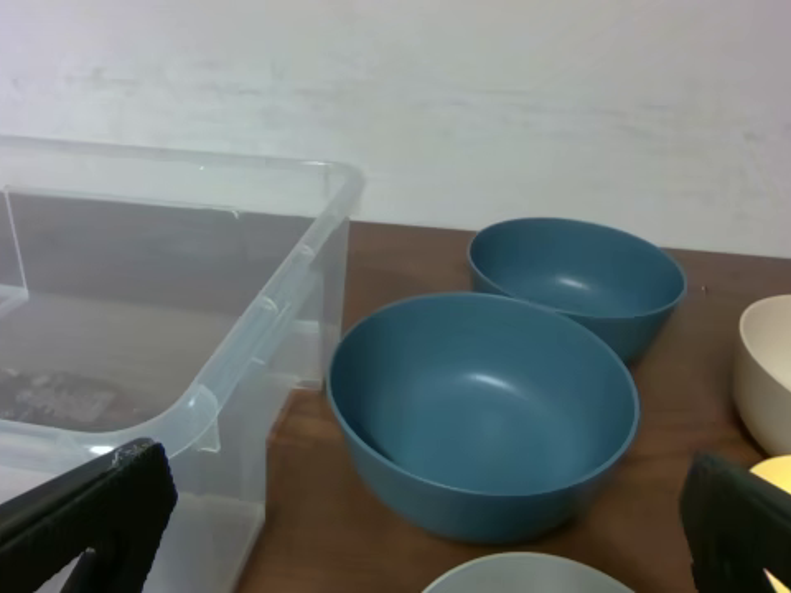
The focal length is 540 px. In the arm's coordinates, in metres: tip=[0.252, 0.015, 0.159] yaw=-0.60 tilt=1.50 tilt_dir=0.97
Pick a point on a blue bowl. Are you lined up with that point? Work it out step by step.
Blue bowl: at (483, 410)
Spot straight below the gripper: below the image
Error right in the image ≈ 0.043 m
Error up in the image ≈ 0.210 m
Image right, in the arm's axes = (cos(yaw), sin(yaw)) = (cos(-0.60), sin(-0.60)) = (0.825, -0.565)
Image up, in the arm's axes = (-sin(yaw), cos(yaw)) = (0.565, 0.825)
Move = error right * image right + error up * image up = 0.043 * (0.825, -0.565) + 0.210 * (0.565, 0.825) = (0.154, 0.149) m
Target = tip + move = (0.252, 0.015) + (0.154, 0.149) = (0.406, 0.164) m
Length of the move = sqrt(0.154^2 + 0.149^2) = 0.214 m
Lined up (within 0.02 m)? 0.214 >= 0.02, so no
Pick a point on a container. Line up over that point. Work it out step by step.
Container: at (252, 371)
Spot straight below the gripper: below the image
Error right in the image ≈ -0.062 m
Error up in the image ≈ 0.097 m
Image right, in the arm's axes = (cos(yaw), sin(yaw)) = (cos(-0.60), sin(-0.60)) = (0.825, -0.565)
Image up, in the arm's axes = (-sin(yaw), cos(yaw)) = (0.565, 0.825)
Move = error right * image right + error up * image up = -0.062 * (0.825, -0.565) + 0.097 * (0.565, 0.825) = (0.004, 0.115) m
Target = tip + move = (0.252, 0.015) + (0.004, 0.115) = (0.256, 0.130) m
Length of the move = sqrt(0.004^2 + 0.115^2) = 0.115 m
Lined up to begin with (within 0.02 m)? 0.115 >= 0.02, so no
